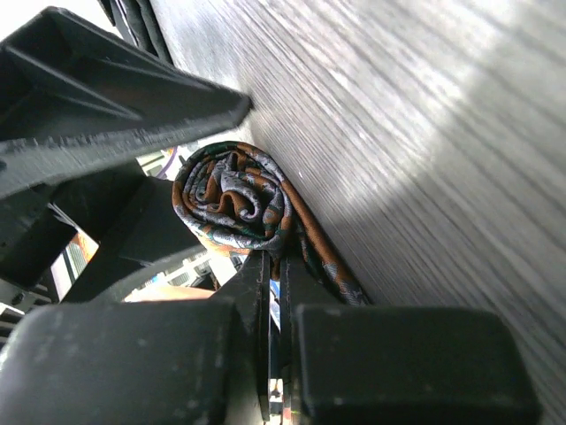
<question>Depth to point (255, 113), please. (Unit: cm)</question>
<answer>13</answer>
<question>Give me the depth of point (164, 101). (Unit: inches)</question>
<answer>5</answer>
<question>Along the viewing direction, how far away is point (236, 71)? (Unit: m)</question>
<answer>0.12</answer>
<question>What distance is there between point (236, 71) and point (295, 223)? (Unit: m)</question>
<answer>0.06</answer>
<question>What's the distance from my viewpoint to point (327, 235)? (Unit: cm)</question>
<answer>12</answer>
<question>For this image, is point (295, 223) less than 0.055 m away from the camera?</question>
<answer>No.</answer>
